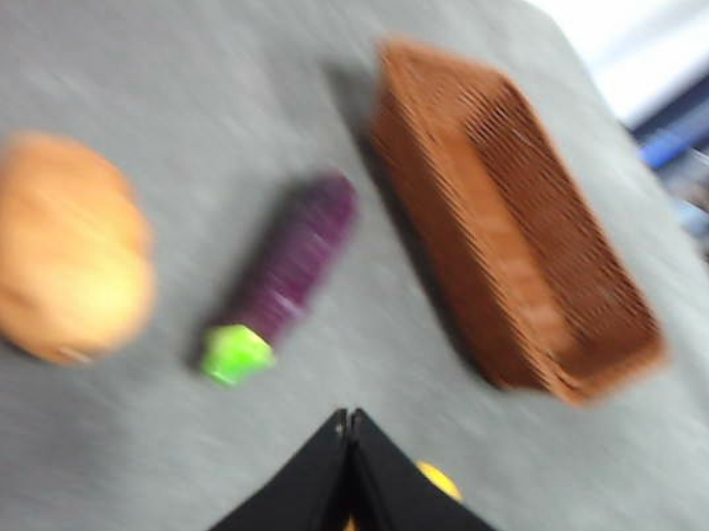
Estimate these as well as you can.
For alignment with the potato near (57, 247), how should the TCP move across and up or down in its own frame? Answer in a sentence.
Centering the claw on the potato near (57, 247) means moving it 10.9 cm left and 1.3 cm up.

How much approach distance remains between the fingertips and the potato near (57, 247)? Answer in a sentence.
The forward offset of the potato near (57, 247) from the gripper's fingertips along the approach axis is 10.6 cm.

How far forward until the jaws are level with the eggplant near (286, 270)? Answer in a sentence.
The approach-axis offset between the TCP and the eggplant near (286, 270) is 18.5 cm.

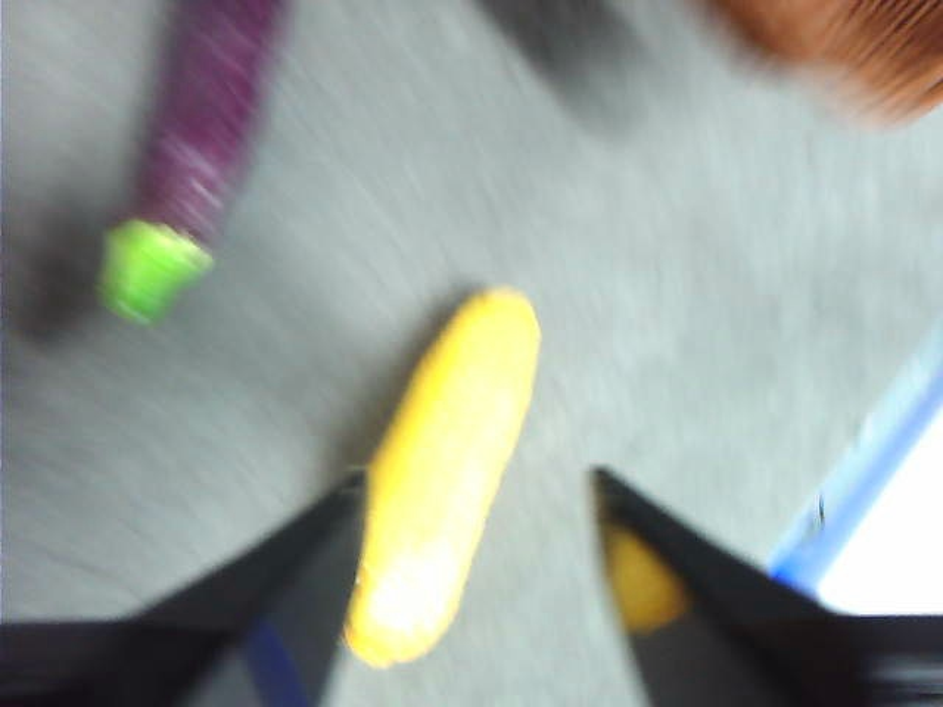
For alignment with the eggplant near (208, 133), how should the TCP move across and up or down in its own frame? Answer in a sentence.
Centering the claw on the eggplant near (208, 133) means moving it 9.1 cm left and 6.2 cm up.

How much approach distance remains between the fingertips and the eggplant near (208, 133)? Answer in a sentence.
The forward offset of the eggplant near (208, 133) from the gripper's fingertips along the approach axis is 12.1 cm.

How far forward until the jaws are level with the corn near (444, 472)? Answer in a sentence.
The approach-axis offset between the TCP and the corn near (444, 472) is 7.1 cm.

